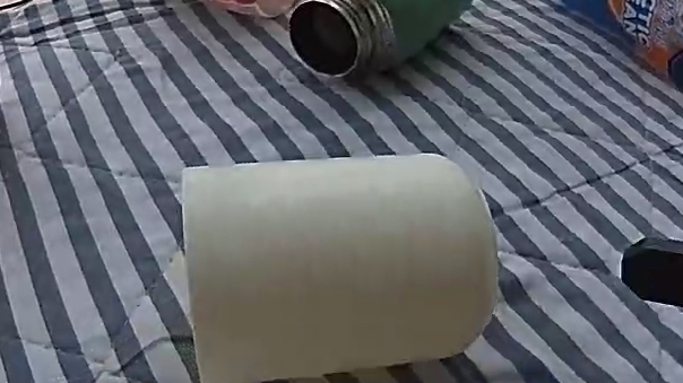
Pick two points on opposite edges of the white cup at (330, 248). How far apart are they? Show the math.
Actual size ~ 6.9 cm
Endpoints: (325, 159), (339, 373)
Size in pixels = sqrt((339 - 325)**2 + (373 - 159)**2) = 214 px
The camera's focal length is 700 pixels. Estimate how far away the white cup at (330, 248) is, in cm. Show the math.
Depth = focal length * actual size / size in pixels = 700 * 6.9 / 214 = 22.6 cm
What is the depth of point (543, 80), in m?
0.397
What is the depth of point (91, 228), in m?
0.304
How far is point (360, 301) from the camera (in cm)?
21.1
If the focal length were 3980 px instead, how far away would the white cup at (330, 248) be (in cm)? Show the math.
Depth = focal length * actual size / size in pixels = 3980 * 6.9 / 214 = 128.3 cm
